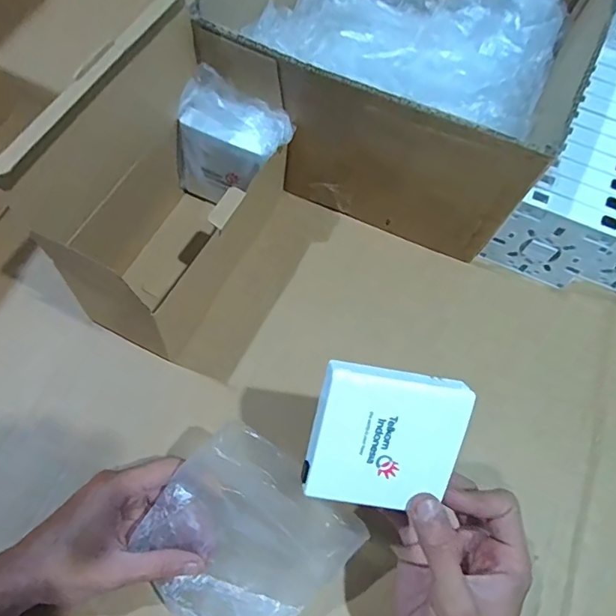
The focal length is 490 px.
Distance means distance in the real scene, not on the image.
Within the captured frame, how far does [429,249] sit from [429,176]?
0.093m

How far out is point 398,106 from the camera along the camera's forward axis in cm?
38.7

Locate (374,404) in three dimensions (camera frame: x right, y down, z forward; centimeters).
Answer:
(3.7, 5.7, 28.6)

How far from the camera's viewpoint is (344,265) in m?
0.496

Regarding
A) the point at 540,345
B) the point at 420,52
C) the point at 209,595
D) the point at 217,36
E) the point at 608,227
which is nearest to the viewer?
the point at 209,595

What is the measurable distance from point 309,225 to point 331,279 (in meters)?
0.063

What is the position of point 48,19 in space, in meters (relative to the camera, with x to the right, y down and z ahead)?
(-0.309, -0.339, 0.581)

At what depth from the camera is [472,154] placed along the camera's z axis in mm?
399

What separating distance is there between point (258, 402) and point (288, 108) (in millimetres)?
250

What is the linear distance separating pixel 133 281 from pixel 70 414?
135 millimetres

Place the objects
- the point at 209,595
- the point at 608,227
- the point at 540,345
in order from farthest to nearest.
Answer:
the point at 540,345
the point at 608,227
the point at 209,595

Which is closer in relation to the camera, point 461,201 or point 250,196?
point 461,201

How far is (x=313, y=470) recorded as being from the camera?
293mm

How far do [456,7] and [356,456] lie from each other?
544 millimetres

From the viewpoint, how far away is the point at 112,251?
1.485 feet

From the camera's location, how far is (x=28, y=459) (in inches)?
15.15

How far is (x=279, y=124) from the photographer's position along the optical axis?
0.423 metres

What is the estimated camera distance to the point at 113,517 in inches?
12.20

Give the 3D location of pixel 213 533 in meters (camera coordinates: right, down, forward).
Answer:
(-0.068, 0.162, 0.334)

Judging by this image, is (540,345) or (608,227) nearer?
(608,227)

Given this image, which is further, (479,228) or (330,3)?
(330,3)

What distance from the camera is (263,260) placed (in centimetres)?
48.3

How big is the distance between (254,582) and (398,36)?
58.0 cm
